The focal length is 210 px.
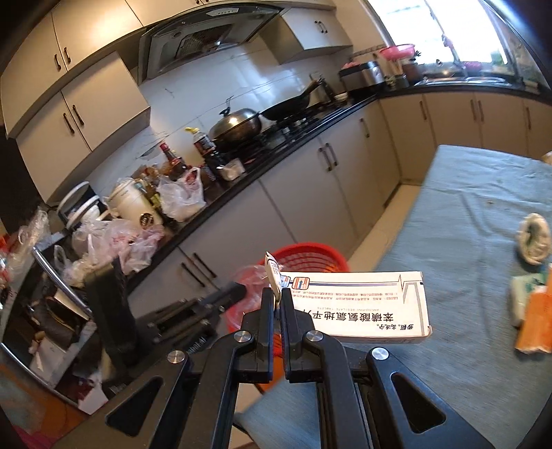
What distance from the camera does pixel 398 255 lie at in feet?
0.824

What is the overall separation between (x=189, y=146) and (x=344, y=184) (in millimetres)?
898

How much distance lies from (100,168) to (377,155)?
5.526 feet

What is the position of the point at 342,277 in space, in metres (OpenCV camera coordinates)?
(0.048, 0.026, 0.137)

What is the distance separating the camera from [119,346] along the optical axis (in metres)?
0.112

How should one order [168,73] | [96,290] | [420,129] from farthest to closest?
[420,129], [168,73], [96,290]

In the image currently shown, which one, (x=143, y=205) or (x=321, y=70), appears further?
(x=321, y=70)

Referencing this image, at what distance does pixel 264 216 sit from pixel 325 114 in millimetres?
771

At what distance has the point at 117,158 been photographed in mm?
861

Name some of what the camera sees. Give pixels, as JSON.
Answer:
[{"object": "window", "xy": [448, 31]}, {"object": "table", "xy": [465, 241]}]

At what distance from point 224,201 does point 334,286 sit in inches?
25.58

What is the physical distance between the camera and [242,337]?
0.077 m

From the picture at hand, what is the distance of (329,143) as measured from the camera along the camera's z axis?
0.947m

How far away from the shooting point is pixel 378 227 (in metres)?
1.298

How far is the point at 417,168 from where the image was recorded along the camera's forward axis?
127.1 centimetres

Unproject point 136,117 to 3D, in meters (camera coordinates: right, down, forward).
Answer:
(-0.586, -0.521, 0.661)

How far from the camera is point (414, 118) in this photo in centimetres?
100.5

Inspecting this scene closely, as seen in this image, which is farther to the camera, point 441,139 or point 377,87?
point 377,87
